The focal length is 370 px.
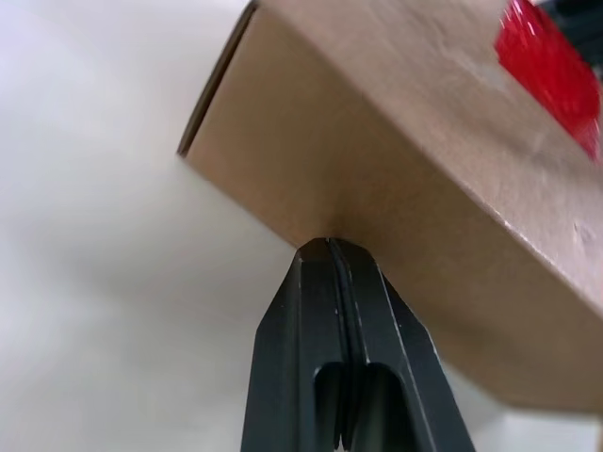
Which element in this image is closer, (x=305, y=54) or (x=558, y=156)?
(x=305, y=54)

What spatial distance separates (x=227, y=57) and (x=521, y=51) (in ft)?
0.264

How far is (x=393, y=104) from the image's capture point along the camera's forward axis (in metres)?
0.066

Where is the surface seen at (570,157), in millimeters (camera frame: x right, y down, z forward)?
(73, -19, 100)

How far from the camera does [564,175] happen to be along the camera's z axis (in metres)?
0.095

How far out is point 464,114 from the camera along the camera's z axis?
0.077 m

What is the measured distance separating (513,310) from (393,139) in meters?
0.054

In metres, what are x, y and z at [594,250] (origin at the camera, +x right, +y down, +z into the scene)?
(0.069, 0.006, 0.087)

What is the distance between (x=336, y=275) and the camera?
0.234 feet

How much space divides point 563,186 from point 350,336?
7.2cm

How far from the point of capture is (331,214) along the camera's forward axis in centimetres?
8.8

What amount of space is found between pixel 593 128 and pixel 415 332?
96mm

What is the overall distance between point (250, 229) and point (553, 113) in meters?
0.090

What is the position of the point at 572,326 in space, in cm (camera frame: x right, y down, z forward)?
(6.2, 2.3, 8.3)

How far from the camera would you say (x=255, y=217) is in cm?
10.4

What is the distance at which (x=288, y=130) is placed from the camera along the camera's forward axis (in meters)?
0.075

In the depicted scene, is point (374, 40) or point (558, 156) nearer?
point (374, 40)

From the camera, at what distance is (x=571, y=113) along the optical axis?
0.347 feet

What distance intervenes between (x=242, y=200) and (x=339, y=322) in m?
0.050

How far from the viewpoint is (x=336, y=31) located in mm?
63

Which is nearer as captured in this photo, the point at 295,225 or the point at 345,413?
the point at 345,413
